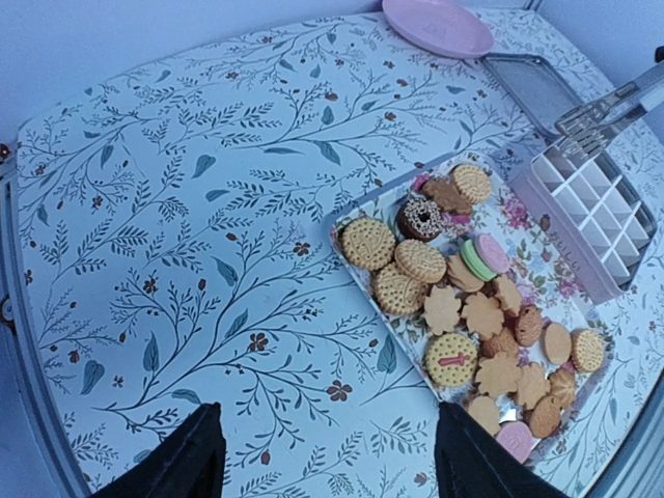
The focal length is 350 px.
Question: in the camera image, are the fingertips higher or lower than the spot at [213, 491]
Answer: higher

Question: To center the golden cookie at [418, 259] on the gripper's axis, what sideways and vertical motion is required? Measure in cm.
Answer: right 7.5 cm and down 5.2 cm

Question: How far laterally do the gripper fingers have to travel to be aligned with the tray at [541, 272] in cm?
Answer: right 22.7 cm

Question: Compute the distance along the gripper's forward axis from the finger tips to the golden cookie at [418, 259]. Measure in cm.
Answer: 19.9 cm

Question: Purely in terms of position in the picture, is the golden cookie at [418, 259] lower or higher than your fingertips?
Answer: higher

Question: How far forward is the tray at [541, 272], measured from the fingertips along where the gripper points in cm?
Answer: 22.6 cm

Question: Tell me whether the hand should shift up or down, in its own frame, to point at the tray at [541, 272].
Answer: down

